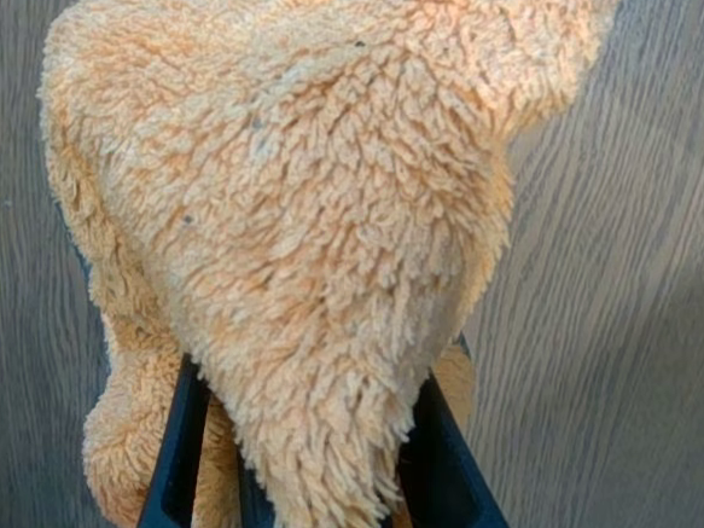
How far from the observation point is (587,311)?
447mm

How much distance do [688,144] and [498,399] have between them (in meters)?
0.166

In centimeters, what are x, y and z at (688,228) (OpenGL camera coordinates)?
(17.0, 1.7, -43.2)

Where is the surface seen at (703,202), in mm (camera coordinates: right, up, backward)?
(174, 30, -428)

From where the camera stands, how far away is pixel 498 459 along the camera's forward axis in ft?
1.584

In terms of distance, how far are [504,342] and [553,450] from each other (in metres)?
0.082

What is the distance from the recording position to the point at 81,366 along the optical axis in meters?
0.429

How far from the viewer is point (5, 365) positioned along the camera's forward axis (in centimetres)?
42.1

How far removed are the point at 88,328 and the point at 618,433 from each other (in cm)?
31.4

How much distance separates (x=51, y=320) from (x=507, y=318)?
0.252 metres

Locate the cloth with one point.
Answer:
(300,197)

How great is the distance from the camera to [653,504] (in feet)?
1.646

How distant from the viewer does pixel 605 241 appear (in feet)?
1.418

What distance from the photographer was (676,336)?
45.6 cm

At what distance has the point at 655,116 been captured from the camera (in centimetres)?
40.9
